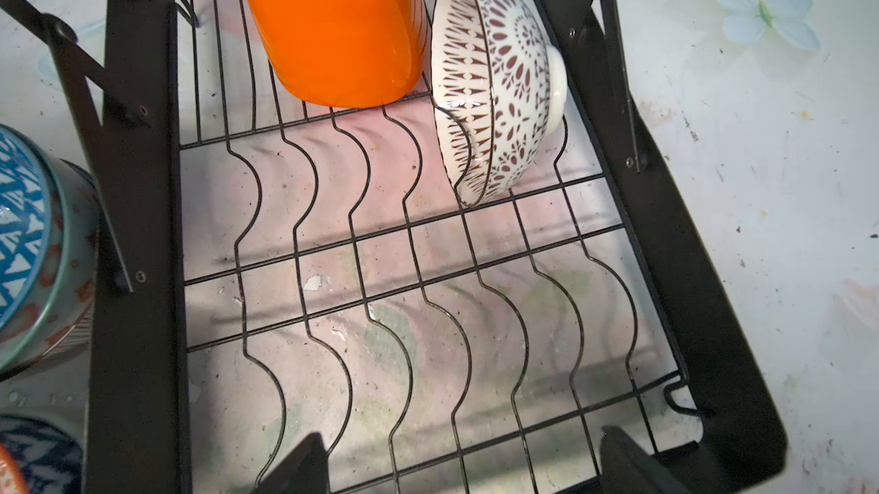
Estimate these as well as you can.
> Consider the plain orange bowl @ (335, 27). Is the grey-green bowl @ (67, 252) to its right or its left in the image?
left
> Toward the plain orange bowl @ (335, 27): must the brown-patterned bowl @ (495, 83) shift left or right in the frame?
left
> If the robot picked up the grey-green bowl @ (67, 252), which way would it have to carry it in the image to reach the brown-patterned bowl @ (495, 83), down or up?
up
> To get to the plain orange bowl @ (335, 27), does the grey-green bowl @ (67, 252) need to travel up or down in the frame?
up
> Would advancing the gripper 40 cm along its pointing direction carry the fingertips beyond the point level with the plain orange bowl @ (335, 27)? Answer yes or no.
yes
